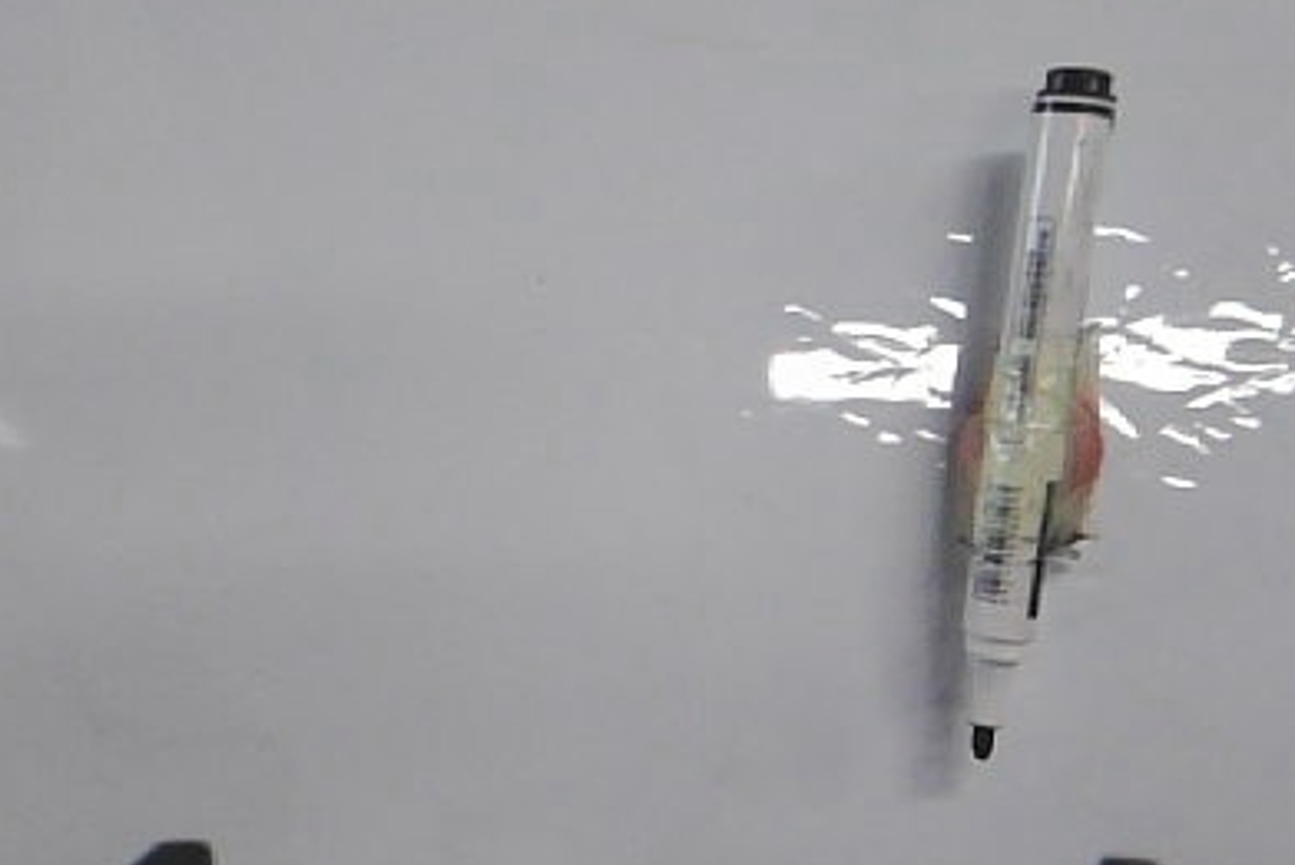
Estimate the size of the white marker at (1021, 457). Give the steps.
True span: about 13.7 cm
Endpoints: (982, 757), (1074, 67)
Span in the image = sqrt((1074 - 982)^2 + (757 - 67)^2) = 696 px
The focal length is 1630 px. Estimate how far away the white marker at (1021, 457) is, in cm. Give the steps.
Distance from the camera = focal length * true span / span in the image = 1630 * 13.7 / 696 = 32.1 cm
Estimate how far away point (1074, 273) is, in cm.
31.7
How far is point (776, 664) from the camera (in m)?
0.350
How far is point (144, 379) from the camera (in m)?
0.340
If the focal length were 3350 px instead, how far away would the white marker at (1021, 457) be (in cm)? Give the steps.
Distance from the camera = focal length * true span / span in the image = 3350 * 13.7 / 696 = 65.9 cm
